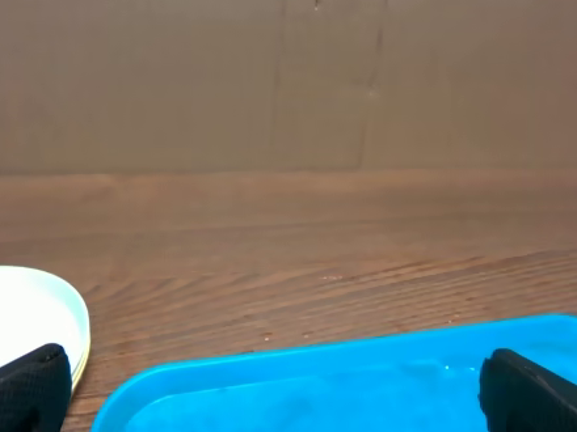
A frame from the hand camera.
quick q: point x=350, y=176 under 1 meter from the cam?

Yes.

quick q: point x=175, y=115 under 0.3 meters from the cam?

No.

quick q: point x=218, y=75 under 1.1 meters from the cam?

Yes.

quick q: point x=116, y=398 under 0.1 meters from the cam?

No.

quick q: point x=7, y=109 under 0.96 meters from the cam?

Yes.

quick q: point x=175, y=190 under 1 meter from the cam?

Yes.

